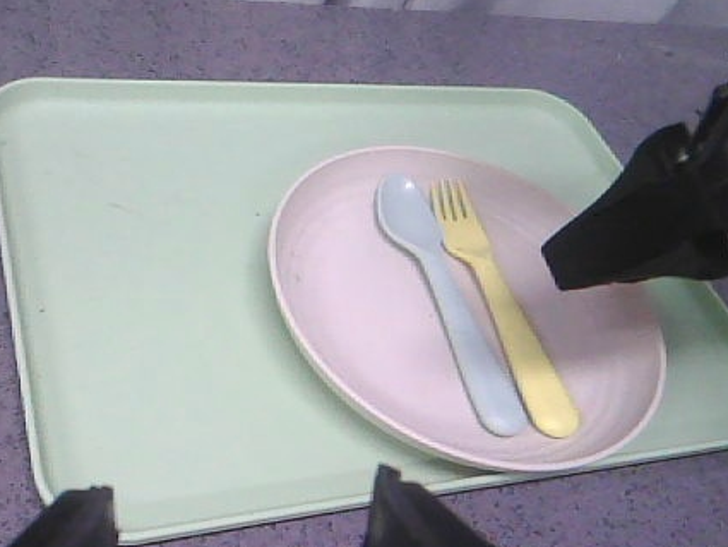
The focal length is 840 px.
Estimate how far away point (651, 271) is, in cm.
30.6
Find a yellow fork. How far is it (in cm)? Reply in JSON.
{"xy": [545, 398], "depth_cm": 38.8}
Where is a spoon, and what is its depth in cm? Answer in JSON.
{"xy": [405, 216], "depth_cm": 44.7}
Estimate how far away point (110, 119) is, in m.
0.460
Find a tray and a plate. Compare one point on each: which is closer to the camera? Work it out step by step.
Tray: pixel (168, 388), depth ≈ 36.3 cm
Plate: pixel (355, 304), depth ≈ 41.2 cm
Compare the depths: 36.3 < 41.2
Closer: tray
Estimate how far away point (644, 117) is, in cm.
58.9
